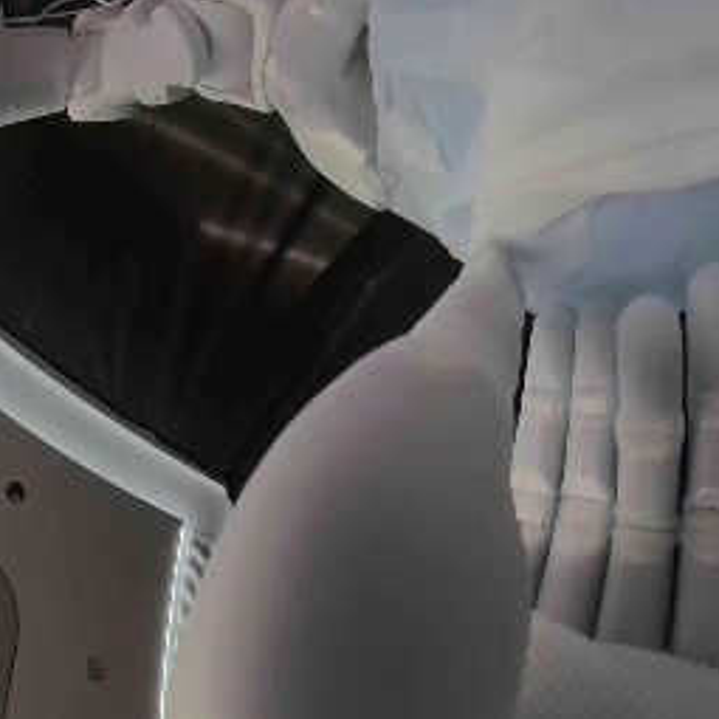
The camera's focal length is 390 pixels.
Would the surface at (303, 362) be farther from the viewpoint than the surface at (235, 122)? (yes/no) Yes
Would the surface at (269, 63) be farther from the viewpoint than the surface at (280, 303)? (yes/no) No
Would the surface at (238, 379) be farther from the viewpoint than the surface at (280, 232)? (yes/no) Yes
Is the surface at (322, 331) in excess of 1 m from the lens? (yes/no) Yes
